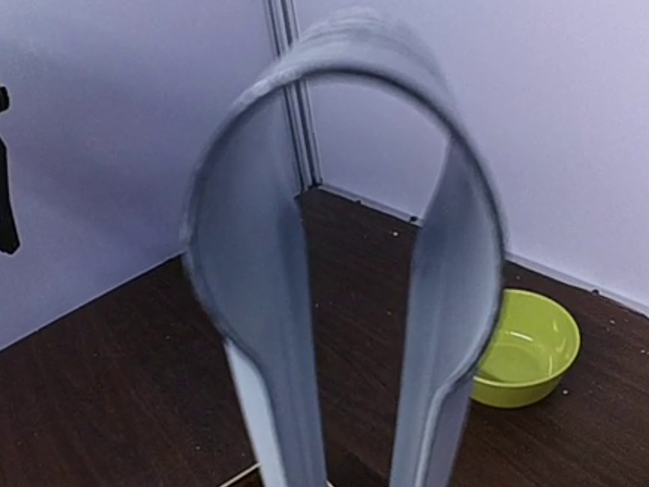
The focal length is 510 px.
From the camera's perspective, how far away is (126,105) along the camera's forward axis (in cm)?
61.0

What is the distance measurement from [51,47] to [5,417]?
1.384 feet

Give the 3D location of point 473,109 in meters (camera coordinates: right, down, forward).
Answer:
(0.164, -0.148, 0.530)

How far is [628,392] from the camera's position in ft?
1.162

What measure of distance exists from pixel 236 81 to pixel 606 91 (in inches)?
19.65

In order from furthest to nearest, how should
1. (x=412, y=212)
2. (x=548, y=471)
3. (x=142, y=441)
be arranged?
(x=412, y=212) > (x=142, y=441) > (x=548, y=471)

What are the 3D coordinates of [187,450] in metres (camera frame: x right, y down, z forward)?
(-0.114, 0.169, 0.384)

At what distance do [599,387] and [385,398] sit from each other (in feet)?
0.594

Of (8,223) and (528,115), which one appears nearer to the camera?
(8,223)

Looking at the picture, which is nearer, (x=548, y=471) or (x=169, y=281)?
(x=548, y=471)

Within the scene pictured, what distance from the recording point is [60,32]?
1.709 ft

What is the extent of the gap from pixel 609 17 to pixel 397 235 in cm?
36.0

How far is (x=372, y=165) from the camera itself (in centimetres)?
70.5

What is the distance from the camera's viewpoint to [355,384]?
42.3cm

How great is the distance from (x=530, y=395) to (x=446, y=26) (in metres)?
0.389

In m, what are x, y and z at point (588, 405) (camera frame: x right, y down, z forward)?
(0.211, 0.131, 0.354)

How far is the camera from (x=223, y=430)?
39.8cm

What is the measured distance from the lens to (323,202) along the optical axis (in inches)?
28.95

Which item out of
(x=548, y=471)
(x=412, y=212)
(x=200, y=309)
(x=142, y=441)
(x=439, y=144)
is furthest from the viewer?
(x=412, y=212)

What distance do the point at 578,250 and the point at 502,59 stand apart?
0.217m

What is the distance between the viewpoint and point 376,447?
1.190 ft

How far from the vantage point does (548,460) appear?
32.1 centimetres

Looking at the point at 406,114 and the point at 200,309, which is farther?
the point at 406,114
